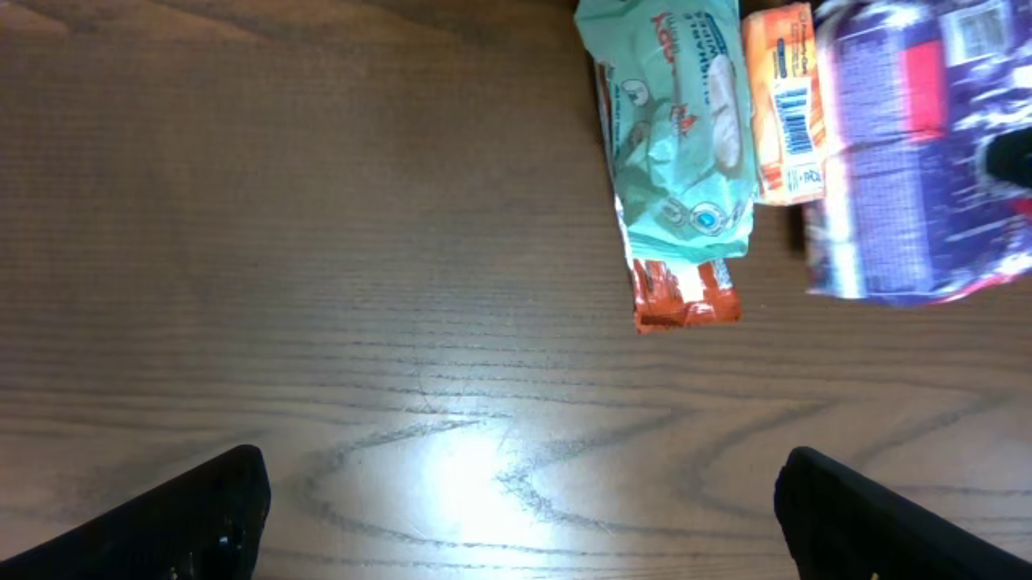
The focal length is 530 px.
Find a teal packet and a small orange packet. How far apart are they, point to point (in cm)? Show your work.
Teal packet: pixel (665, 42), depth: about 18.0 cm
Small orange packet: pixel (779, 41), depth: about 19.4 cm
Offset in the image plane: about 4.7 cm
Depth offset = 19.4 - 18.0 = 1.4 cm
Straight-line distance = sqrt(offset in the image plane^2 + depth offset^2) = sqrt(4.7^2 + 1.4^2) = 4.9 cm
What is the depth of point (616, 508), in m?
0.289
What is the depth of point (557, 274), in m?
0.259
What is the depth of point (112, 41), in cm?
21.6
